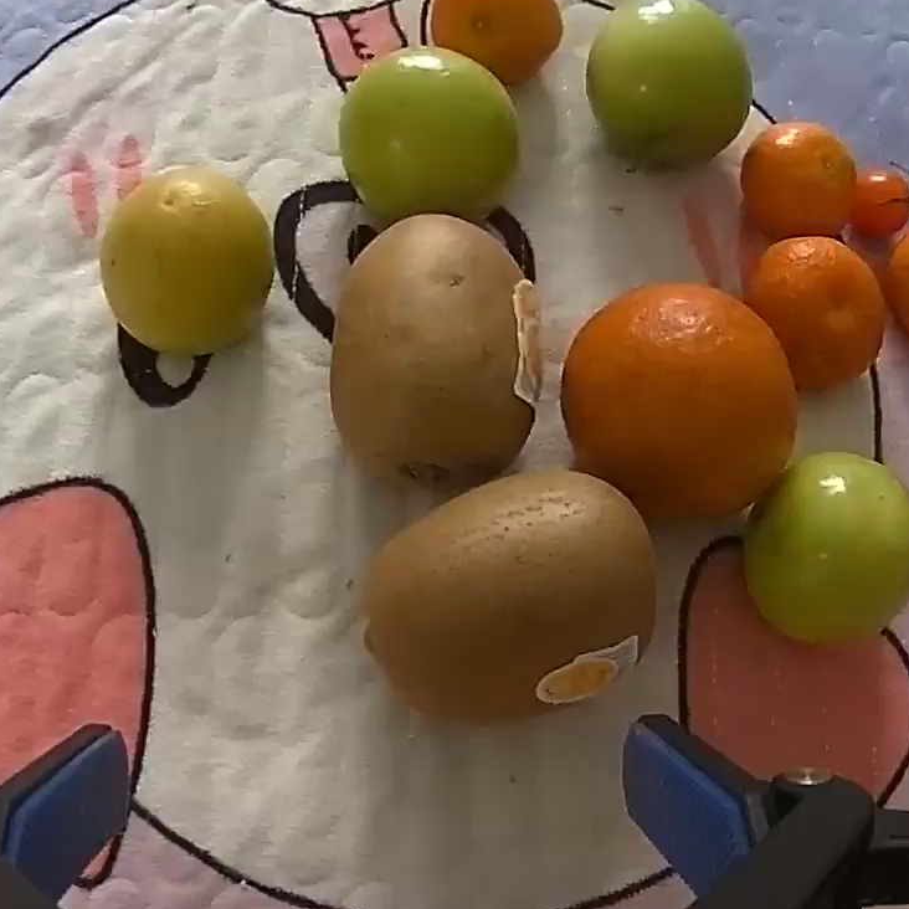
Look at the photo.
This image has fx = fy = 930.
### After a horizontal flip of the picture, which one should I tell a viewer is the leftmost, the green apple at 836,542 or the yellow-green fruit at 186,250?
the green apple

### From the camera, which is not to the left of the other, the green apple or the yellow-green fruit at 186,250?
the green apple

